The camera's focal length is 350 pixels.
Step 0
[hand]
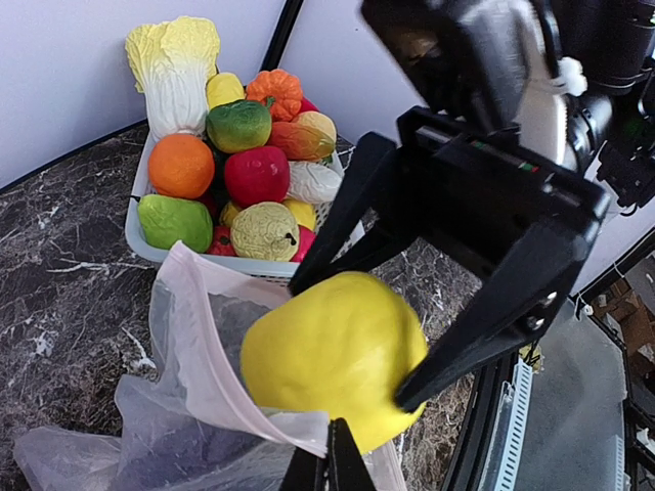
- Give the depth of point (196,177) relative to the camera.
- 13.4 inches.
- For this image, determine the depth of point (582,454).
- 17.2 inches.
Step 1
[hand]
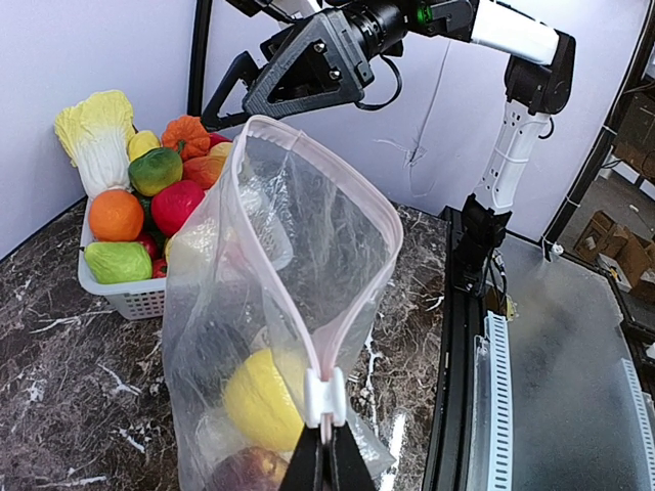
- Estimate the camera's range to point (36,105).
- 16.6 inches.
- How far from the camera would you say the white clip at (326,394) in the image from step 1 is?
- 3.2 inches.
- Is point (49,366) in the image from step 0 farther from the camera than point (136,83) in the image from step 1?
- No.
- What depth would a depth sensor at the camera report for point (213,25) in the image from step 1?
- 29.9 inches.
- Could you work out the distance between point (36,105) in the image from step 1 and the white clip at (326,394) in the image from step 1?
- 25.3 inches.
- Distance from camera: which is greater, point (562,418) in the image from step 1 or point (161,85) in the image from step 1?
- Point (161,85) in the image from step 1.
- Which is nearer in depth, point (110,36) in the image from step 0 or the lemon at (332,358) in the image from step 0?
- The lemon at (332,358) in the image from step 0.
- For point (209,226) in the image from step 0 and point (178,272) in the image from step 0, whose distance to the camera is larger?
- Point (209,226) in the image from step 0.
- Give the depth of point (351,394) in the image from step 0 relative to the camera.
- 4.1 inches.
